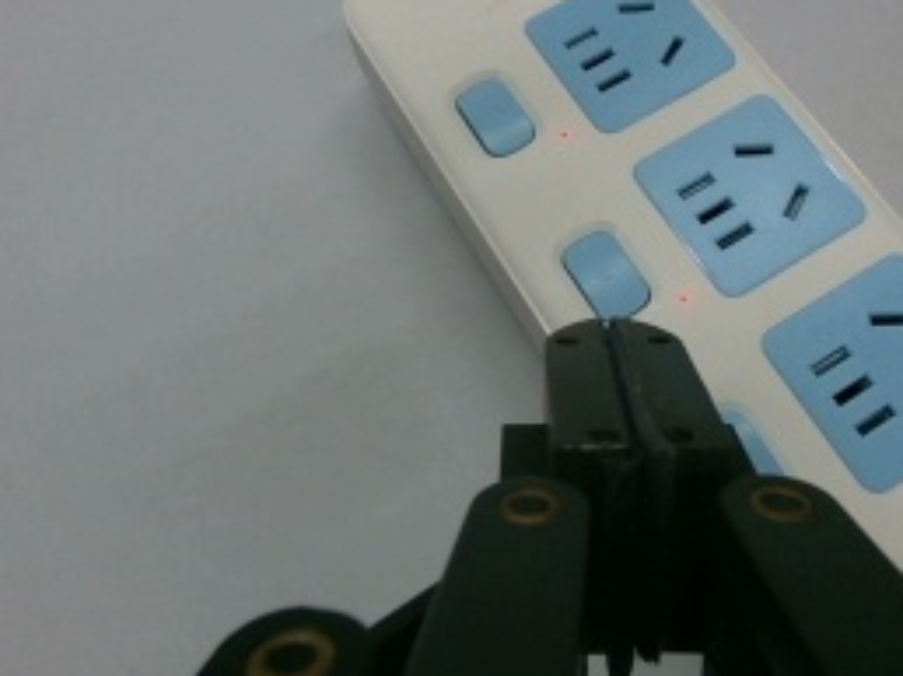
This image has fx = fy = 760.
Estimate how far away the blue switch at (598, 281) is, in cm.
15.2
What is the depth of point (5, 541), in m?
0.162
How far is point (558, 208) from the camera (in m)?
0.151
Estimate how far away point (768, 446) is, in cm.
13.4
